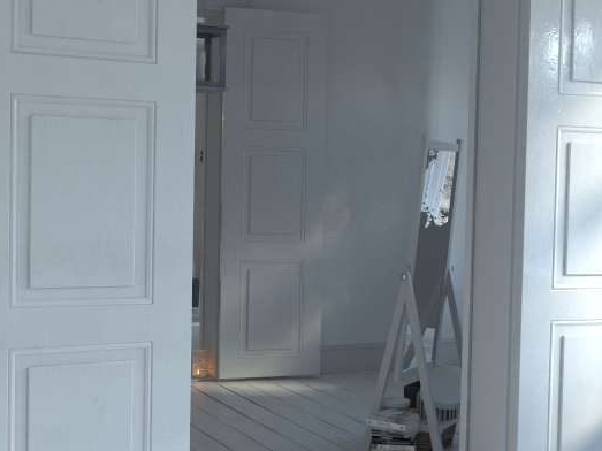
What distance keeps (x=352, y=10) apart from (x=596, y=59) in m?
3.27

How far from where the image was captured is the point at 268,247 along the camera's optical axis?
6.50m

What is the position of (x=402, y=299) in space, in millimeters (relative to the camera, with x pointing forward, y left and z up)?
(4602, -459, -336)

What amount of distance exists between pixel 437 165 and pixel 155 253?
2026 mm

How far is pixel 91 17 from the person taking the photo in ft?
9.74

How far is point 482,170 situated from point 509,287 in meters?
0.47

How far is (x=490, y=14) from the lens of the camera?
388cm

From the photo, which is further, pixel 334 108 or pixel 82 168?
pixel 334 108

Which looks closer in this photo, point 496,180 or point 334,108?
point 496,180

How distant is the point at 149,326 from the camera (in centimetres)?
308

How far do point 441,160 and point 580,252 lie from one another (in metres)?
1.17

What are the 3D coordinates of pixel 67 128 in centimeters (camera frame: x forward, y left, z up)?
(295, 67, 28)

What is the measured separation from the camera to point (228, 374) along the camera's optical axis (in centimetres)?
646

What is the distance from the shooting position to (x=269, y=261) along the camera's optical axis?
651 cm

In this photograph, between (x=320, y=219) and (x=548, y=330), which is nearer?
(x=548, y=330)

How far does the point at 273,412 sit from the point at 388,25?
283 cm

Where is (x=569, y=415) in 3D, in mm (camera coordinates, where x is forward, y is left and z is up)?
(3778, -1003, -712)

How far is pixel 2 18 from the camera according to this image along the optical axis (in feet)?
9.39

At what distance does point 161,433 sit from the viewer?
312 cm

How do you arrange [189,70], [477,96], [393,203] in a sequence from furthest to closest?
1. [393,203]
2. [477,96]
3. [189,70]

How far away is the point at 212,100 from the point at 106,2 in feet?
11.8

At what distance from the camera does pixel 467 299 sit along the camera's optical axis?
13.2 ft

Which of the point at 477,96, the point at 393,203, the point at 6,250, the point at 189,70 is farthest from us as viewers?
the point at 393,203
